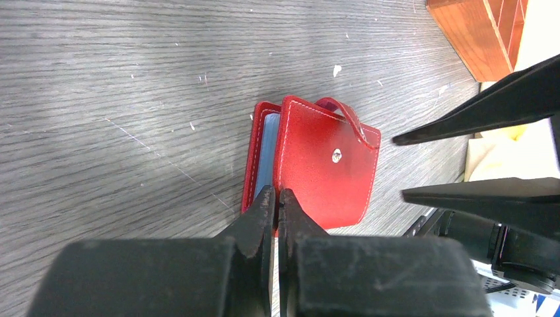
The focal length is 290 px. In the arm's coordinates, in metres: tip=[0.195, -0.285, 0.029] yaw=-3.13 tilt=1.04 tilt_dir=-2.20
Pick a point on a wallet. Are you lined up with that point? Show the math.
Wallet: at (314, 148)
Where the gripper would land if lowered vertically: (254, 189)
Gap right in the picture ≈ 0.024 m
Gap up in the picture ≈ 0.023 m
Picture right, in the arm's axes = (cos(yaw), sin(yaw)) = (cos(-3.13), sin(-3.13)) = (-1.000, -0.012)
Picture up, in the arm's axes = (-sin(yaw), cos(yaw)) = (0.012, -1.000)
Move = gap right × picture right + gap up × picture up = 0.024 × (-1.000, -0.012) + 0.023 × (0.012, -1.000) = (-0.024, -0.023) m
Target = tip + move = (0.195, -0.285) + (-0.024, -0.023) = (0.171, -0.308) m
Length of the move = √((-0.024)² + (-0.023)²) = 0.033 m
Lined up (within 0.02 m)? 0.033 ≥ 0.02, so no
